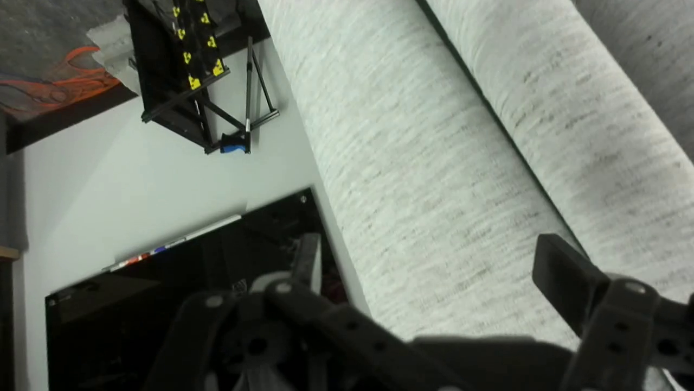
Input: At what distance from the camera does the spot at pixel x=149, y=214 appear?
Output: 186.9 centimeters
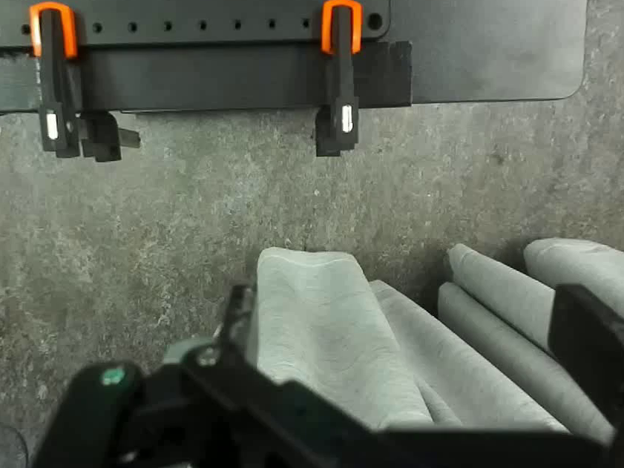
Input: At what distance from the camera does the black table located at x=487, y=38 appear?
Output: 44.8 centimeters
